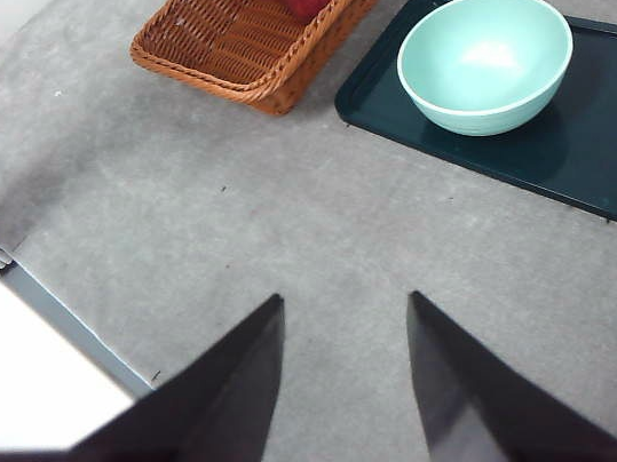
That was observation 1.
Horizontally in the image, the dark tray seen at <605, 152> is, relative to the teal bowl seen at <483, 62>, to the right.
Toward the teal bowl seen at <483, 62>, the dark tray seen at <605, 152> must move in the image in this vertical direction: up.
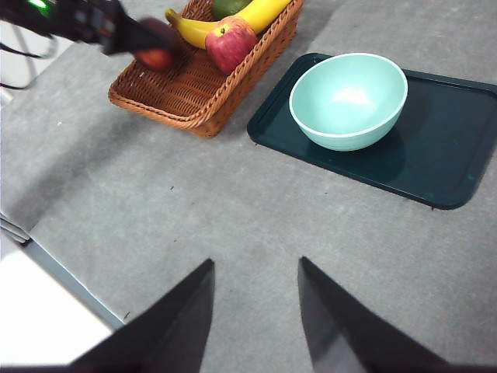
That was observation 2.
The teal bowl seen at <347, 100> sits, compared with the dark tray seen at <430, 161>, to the left in the photo.
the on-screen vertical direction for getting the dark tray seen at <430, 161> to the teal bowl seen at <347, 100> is up
